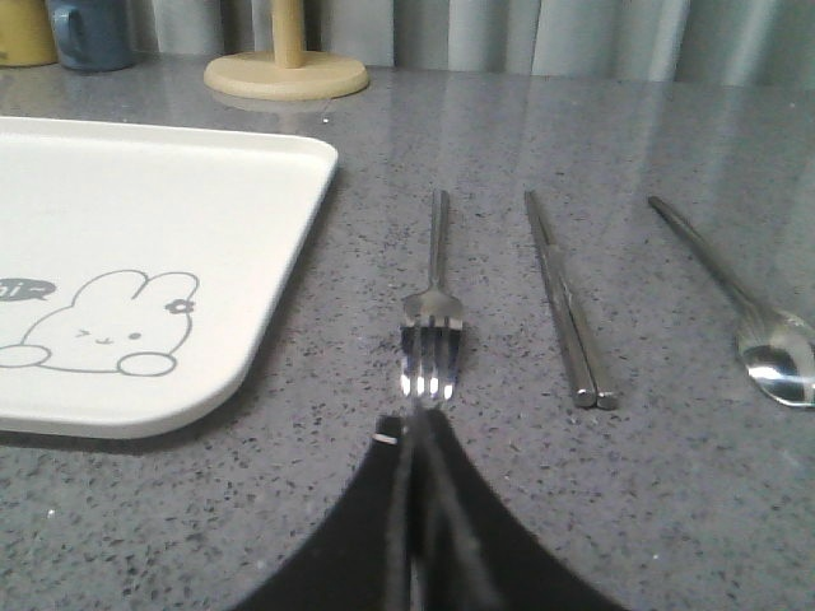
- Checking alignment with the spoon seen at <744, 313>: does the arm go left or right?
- right
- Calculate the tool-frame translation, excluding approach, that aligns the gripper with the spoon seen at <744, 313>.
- 5.7 inches right; 1.4 inches down
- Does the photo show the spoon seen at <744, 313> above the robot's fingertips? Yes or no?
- yes
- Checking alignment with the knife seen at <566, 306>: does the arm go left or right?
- right
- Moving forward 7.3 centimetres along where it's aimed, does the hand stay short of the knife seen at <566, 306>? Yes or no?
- yes
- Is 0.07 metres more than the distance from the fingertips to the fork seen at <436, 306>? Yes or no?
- no
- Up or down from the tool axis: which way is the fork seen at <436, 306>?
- down
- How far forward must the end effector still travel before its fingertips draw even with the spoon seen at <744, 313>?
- ~6.2 inches
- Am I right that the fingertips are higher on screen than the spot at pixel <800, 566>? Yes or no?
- yes
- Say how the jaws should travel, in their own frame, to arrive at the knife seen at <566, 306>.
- 2.6 inches right; 1.2 inches down; 6.0 inches forward
